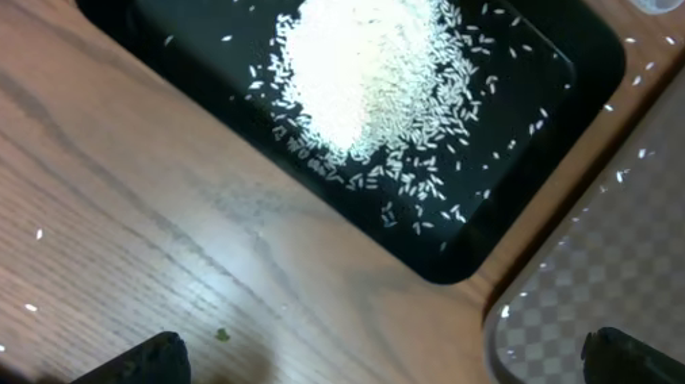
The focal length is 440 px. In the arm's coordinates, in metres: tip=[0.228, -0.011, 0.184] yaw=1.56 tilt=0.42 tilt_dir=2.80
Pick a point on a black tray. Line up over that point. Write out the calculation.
Black tray: at (178, 14)
Where the gripper would land: (338, 233)
Offset right in the image: about -0.097 m
Offset up in the image: about 0.133 m
Image right, in the arm's axes = (cos(yaw), sin(yaw)) = (cos(1.56), sin(1.56)) = (0.011, 1.000)
Image up, in the arm's axes = (-sin(yaw), cos(yaw)) = (-1.000, 0.011)
Move = offset right * image right + offset up * image up = -0.097 * (0.011, 1.000) + 0.133 * (-1.000, 0.011) = (-0.134, -0.096) m
Target = tip + move = (0.228, -0.011) + (-0.134, -0.096) = (0.094, -0.107) m
Distance to move = sqrt((-0.134)^2 + (-0.096)^2) = 0.165 m
Lined up already (within 0.02 m)? 0.165 >= 0.02, so no
